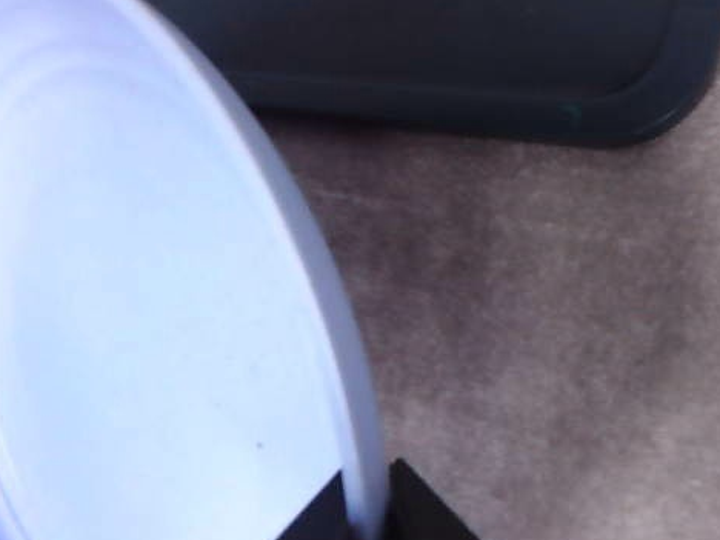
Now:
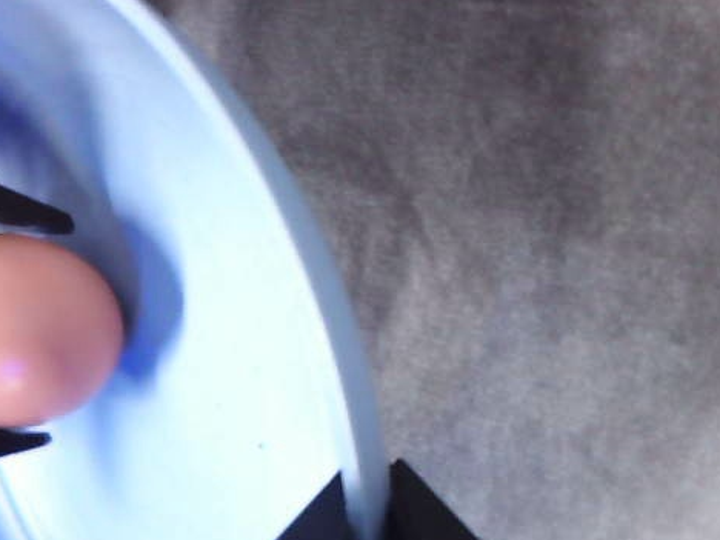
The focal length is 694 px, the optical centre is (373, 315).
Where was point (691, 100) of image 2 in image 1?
[502, 290]
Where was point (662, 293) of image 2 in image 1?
[485, 452]
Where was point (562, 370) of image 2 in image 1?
hidden
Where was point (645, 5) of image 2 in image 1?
[464, 210]
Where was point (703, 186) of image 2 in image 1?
[514, 362]
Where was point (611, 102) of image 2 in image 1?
[440, 285]
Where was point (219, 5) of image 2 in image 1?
hidden
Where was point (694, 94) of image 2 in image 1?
[504, 286]
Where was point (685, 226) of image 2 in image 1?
[501, 395]
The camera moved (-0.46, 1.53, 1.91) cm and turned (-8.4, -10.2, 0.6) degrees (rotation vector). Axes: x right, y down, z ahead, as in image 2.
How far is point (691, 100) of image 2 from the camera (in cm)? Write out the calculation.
In image 1: (502, 290)
Lens distortion: small
Without the rotation = (502, 290) rotated by (8.4, 10.2, -0.6) degrees = (638, 180)
Parallax in y = 180 − 100 = 80 px
Pixels from centre = 180 − 315 = -135 px
Depth = (focal length × move down − pixels from centre × move ahead) ÷ parallax = (694 × 1.53 − (-135) × 1.91) ÷ 80 = (1061.82 − (-257.85)) ÷ 80 = 1319.67 ÷ 80 = 16.5 cm
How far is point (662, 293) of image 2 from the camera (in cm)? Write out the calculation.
In image 1: (485, 452)
Lens distortion: small
Without the rotation = (485, 452) rotated by (8.4, 10.2, -0.6) degrees = (615, 350)
Parallax in y = 350 − 293 = 57 px
Pixels from centre = 350 − 315 = 35 px
Depth = (focal length × move down − pixels from centre × move ahead) ÷ parallax = (694 × 1.53 − 35 × 1.91) ÷ 57 = (1061.82 − 66.85) ÷ 57 = 994.97 ÷ 57 = 17.5 cm
